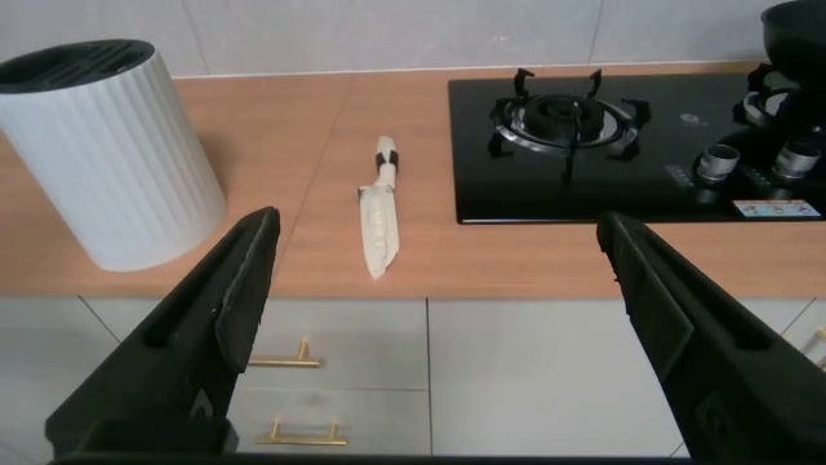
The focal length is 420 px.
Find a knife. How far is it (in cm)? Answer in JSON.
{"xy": [381, 222], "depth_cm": 45.3}
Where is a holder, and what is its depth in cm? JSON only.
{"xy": [111, 147], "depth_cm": 38.4}
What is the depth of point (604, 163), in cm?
52.8
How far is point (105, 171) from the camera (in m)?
0.389
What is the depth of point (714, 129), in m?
0.573
